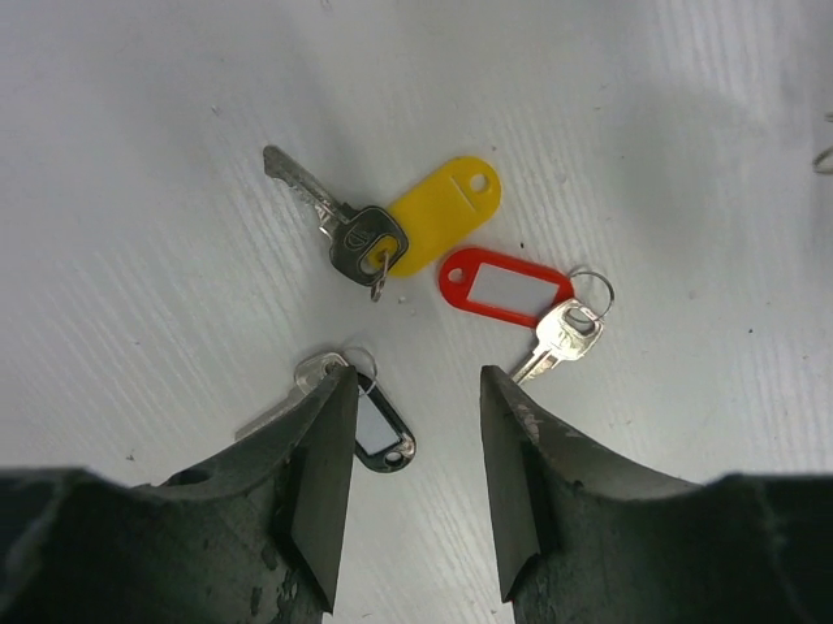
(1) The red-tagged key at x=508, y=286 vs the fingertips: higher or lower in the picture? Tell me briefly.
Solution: In the picture, the red-tagged key at x=508, y=286 appears higher than the fingertips.
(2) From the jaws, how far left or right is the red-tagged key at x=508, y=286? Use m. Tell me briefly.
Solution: Looks like 0.031 meters right.
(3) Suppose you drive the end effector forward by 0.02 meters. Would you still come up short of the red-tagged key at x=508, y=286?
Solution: yes
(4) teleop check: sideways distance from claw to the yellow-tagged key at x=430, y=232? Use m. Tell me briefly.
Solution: Should be 0.005 meters right.
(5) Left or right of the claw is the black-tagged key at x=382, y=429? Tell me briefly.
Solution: Left, as far as I can tell.
